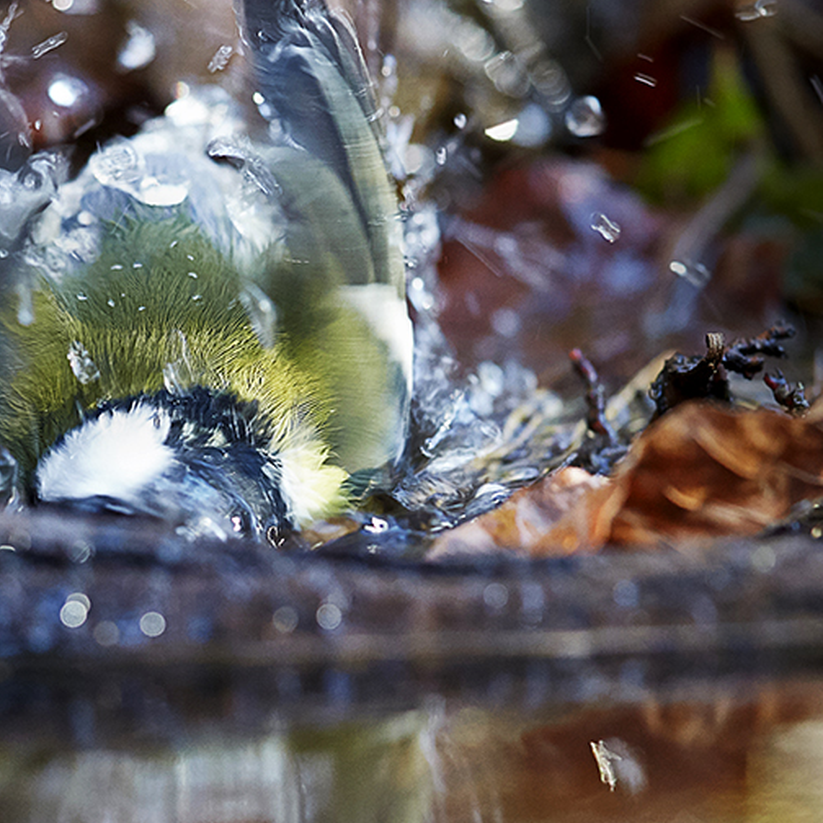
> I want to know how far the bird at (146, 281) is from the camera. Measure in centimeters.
31.3 centimeters
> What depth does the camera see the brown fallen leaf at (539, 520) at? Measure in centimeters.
31.8 centimeters
